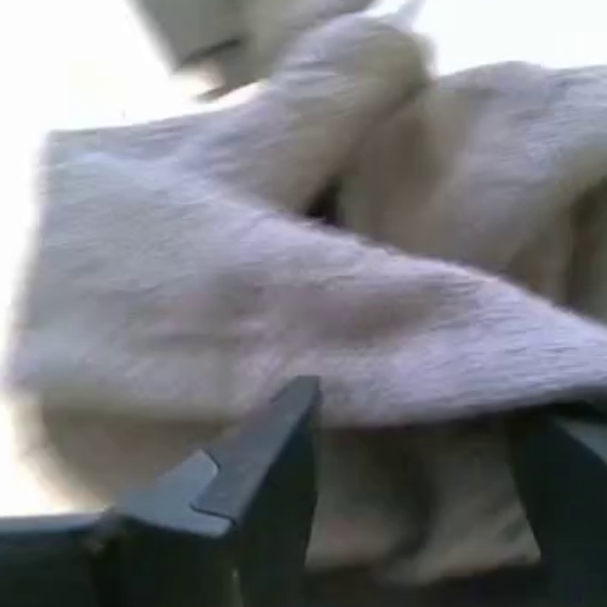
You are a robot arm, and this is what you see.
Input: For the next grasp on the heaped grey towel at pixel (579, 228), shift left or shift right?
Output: Right!
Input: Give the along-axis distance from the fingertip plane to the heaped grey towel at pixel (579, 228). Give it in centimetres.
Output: Around 5.3 cm forward.
